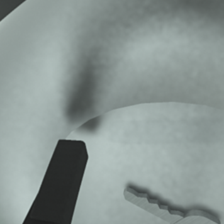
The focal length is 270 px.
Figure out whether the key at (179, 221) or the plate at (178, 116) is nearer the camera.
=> plate
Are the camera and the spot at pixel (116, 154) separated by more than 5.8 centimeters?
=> yes
